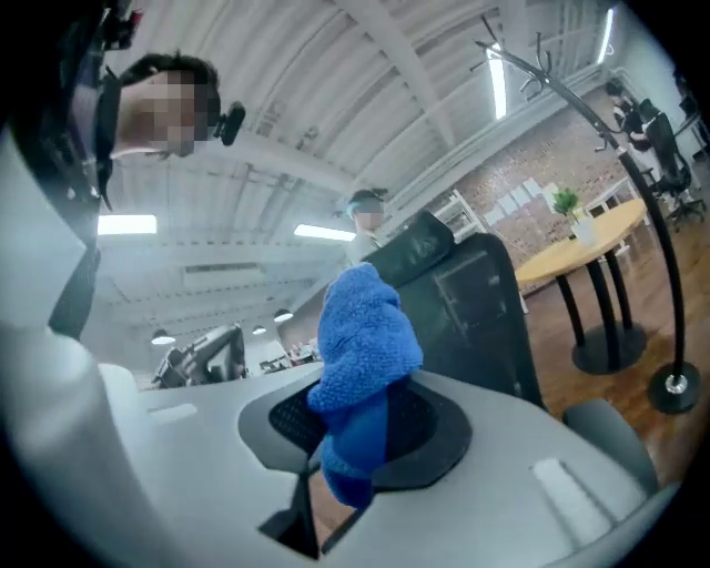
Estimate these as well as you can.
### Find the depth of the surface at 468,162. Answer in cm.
193.1 cm.

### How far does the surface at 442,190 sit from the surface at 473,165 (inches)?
24.3 in.

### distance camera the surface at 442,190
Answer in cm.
228.1 cm.

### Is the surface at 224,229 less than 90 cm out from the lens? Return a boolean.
False

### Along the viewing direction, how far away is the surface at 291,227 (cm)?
257.1 cm.

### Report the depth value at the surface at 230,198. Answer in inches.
60.5 in.

